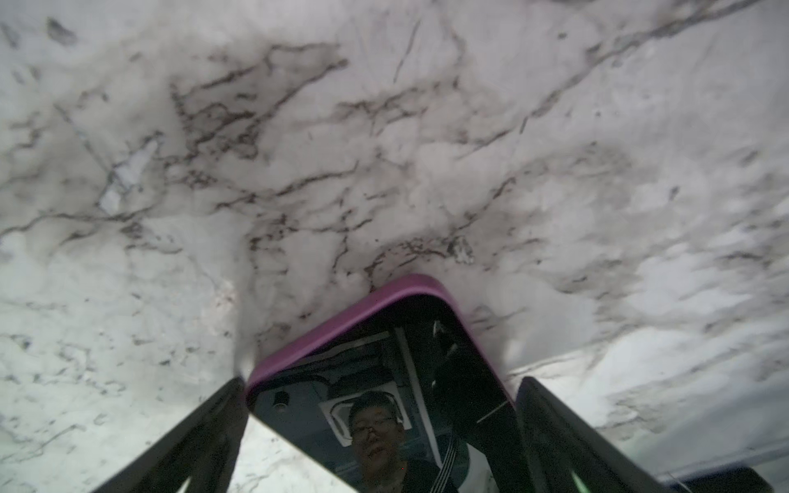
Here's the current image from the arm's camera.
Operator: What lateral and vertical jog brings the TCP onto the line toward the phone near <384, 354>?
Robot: Adjust 1mm to the right and 19mm up.
